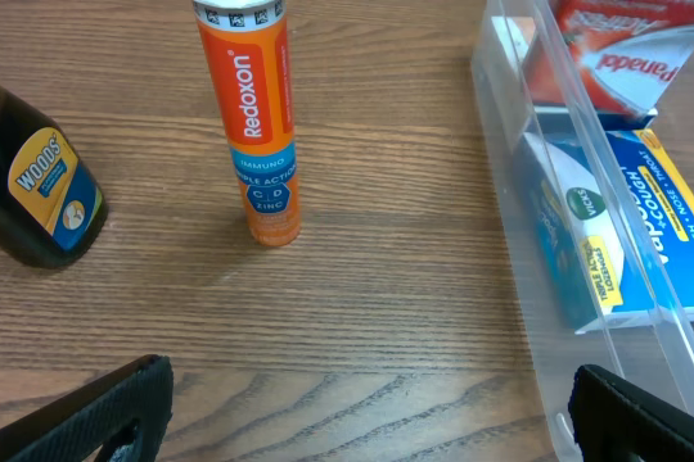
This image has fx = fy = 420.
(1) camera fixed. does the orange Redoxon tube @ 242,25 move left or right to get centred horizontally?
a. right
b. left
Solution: a
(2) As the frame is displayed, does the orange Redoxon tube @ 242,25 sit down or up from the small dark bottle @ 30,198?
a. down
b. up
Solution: b
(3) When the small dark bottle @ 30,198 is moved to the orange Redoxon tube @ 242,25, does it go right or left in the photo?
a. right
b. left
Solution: a
